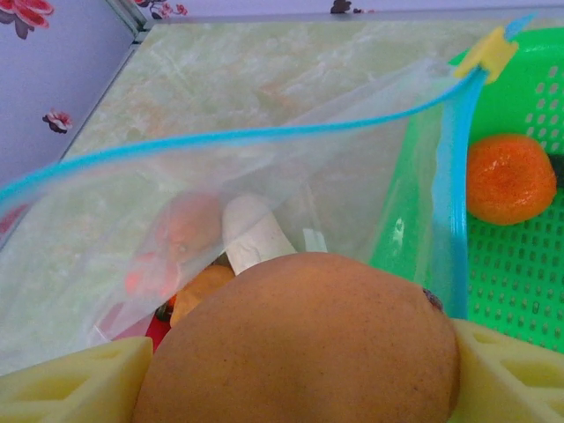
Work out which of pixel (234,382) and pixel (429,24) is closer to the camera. That's pixel (234,382).
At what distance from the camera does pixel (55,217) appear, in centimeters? Pixel (55,217) sits about 45.2 centimeters away.
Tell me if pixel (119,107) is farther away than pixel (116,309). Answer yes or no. Yes.
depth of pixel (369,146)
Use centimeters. Pixel (369,146) sits about 32.5 centimeters away.
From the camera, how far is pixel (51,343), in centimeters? Looks like 36.2 centimeters.
